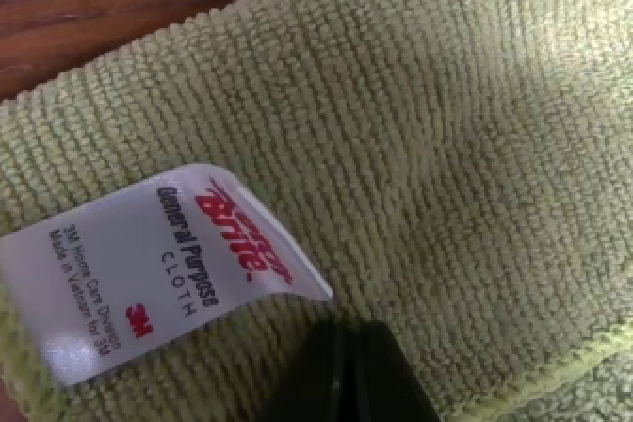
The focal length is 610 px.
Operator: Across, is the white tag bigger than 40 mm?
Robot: no
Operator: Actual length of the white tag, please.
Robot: It's 38 mm long.
